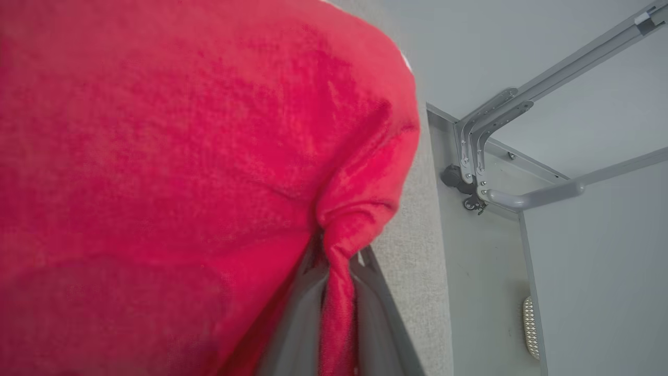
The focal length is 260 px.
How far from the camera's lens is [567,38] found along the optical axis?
1.711ft

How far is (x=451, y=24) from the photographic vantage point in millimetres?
527

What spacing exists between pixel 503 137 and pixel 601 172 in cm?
28.5

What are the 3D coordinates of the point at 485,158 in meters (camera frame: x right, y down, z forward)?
(0.486, -0.164, 0.815)

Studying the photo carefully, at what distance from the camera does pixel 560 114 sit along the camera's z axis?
69.5 centimetres

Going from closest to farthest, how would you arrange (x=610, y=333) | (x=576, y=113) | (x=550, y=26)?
1. (x=610, y=333)
2. (x=550, y=26)
3. (x=576, y=113)

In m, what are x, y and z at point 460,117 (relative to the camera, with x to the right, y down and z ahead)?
(0.377, -0.275, 0.759)

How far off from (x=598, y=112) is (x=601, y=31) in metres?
0.267

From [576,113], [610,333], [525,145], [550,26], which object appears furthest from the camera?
[525,145]

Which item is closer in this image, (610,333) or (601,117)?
(610,333)

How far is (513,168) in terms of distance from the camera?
88.2cm

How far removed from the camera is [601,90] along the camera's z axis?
605 mm

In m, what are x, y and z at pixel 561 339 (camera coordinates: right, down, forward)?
(0.492, 0.279, 0.533)

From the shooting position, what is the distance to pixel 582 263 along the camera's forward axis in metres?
0.548

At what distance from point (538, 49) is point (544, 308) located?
58.7 cm

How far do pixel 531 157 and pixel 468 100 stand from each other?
1.285ft

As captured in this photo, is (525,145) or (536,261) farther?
(525,145)

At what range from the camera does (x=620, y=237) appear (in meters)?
0.510

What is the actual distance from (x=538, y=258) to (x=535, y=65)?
46.4cm

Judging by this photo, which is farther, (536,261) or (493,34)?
(536,261)

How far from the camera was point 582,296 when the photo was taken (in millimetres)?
529

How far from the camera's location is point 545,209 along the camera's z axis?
644 mm

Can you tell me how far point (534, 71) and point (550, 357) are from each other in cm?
65.9
